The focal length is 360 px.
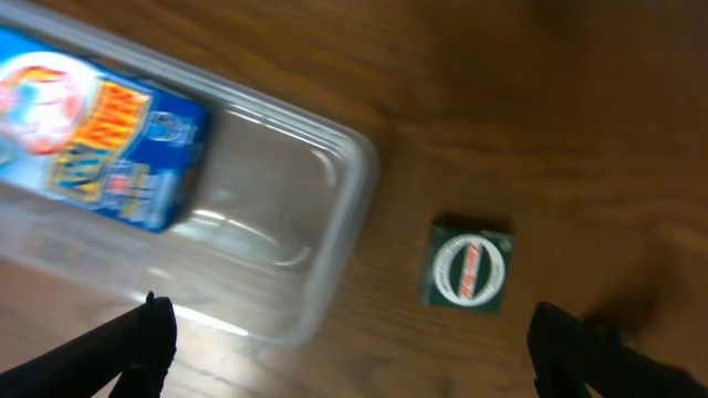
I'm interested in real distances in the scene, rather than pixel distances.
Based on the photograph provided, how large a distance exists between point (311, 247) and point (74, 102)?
205 mm

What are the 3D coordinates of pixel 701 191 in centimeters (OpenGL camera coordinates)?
(30.5, 0.5, -30.9)

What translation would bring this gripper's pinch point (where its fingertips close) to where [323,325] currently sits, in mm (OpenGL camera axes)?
(-23, -75, -213)

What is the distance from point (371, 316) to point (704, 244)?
0.299m

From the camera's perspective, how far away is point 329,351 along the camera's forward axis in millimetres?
310

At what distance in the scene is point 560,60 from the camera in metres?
0.296

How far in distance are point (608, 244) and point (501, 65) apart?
18.1 centimetres

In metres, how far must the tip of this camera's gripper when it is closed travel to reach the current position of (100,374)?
0.055

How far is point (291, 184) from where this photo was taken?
0.971 feet

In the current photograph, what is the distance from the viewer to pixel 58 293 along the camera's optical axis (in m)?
0.297

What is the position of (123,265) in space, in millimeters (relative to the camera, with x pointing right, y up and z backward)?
(-189, -57, -297)

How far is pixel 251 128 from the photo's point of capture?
0.955 ft

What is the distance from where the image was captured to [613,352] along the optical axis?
0.068 metres

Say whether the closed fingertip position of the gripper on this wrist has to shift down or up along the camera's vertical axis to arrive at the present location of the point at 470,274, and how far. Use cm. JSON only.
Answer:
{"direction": "down", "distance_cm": 2.6}

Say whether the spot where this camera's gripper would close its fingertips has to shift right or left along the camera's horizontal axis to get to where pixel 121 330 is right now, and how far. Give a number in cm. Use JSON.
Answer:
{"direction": "left", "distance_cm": 4.8}

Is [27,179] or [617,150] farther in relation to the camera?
[617,150]

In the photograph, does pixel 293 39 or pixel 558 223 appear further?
pixel 558 223

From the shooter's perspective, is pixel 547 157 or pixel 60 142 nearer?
pixel 60 142

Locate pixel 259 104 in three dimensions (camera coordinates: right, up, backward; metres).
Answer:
(-0.074, 0.075, -0.289)

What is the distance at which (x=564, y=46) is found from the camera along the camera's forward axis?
0.295 m

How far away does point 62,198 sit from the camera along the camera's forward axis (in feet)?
0.860

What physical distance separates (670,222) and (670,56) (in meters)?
0.141

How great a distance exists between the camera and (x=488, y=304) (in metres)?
0.285

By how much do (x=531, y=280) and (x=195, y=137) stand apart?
300 millimetres

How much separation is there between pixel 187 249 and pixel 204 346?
0.085 metres
